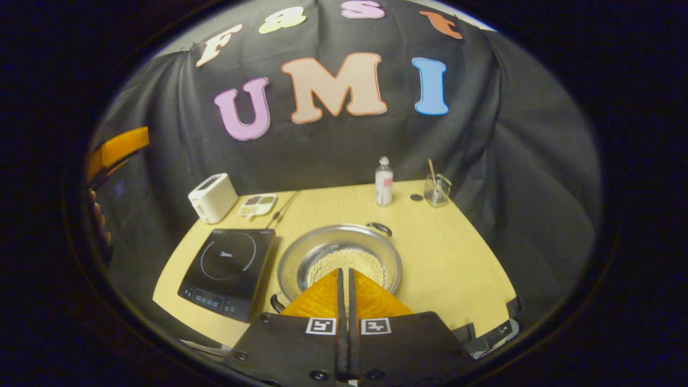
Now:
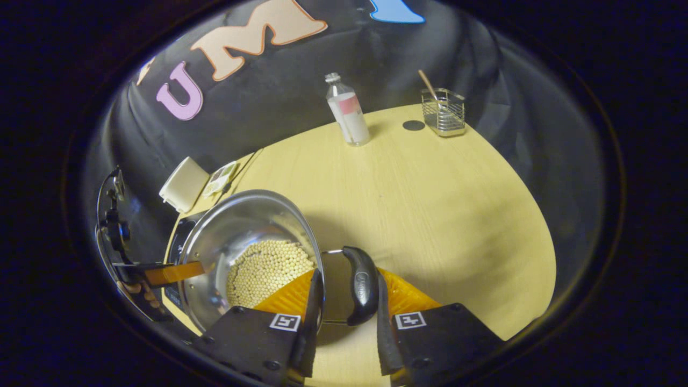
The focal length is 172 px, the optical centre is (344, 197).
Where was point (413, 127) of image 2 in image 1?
[416, 198]
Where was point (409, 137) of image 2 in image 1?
[414, 206]
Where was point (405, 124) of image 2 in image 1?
[411, 196]
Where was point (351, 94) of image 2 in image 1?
[391, 175]
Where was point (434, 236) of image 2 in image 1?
[432, 252]
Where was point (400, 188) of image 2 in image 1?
[412, 231]
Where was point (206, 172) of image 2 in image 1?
[236, 193]
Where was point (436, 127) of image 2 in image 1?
[430, 200]
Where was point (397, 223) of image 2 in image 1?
[413, 247]
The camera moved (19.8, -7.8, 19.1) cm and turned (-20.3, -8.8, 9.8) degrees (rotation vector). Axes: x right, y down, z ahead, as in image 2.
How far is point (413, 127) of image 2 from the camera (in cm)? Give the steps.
Same point in image 1: (416, 198)
Lens distortion: too large to triangulate
Depth by eye ≈ 35.7 cm
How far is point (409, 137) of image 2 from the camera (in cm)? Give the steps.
Same point in image 1: (414, 206)
Lens distortion: too large to triangulate
Depth by eye ≈ 33.7 cm
